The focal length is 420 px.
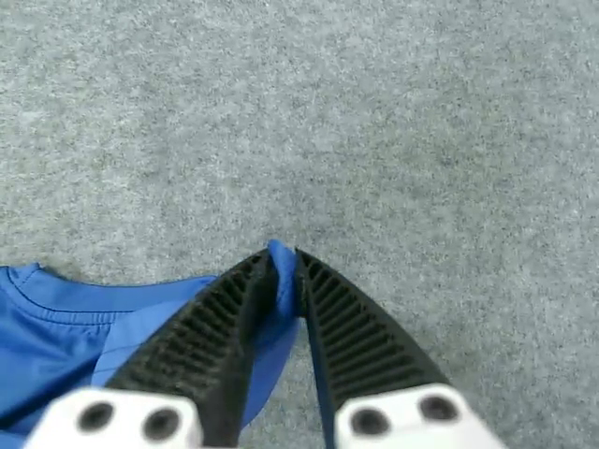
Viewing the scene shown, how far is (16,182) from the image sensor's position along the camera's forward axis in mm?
272

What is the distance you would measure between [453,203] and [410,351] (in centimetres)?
21.6

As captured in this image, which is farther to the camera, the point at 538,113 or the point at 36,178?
the point at 538,113

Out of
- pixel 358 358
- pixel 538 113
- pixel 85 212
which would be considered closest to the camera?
pixel 358 358

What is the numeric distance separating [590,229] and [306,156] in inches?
7.84

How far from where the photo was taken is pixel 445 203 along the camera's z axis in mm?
287

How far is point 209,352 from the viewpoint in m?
0.09

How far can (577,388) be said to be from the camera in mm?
273

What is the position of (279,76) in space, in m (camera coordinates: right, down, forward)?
(-0.010, -0.099, 0.295)

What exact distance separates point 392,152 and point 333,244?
0.250 ft

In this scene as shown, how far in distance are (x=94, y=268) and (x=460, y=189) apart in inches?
9.60

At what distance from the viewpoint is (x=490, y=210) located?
0.29m

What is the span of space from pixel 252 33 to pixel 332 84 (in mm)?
68

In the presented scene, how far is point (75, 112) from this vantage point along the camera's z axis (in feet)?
0.92

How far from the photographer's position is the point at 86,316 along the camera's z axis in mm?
258

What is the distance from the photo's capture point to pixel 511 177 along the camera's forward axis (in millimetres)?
293

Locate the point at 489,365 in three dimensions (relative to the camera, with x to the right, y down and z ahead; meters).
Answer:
(0.124, 0.093, 0.271)

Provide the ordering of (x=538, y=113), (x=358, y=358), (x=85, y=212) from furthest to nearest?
(x=538, y=113), (x=85, y=212), (x=358, y=358)

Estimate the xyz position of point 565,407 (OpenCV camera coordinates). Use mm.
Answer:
(173, 121, 270)

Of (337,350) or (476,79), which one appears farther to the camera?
(476,79)

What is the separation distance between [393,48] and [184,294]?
8.75 inches

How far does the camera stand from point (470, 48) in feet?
1.01
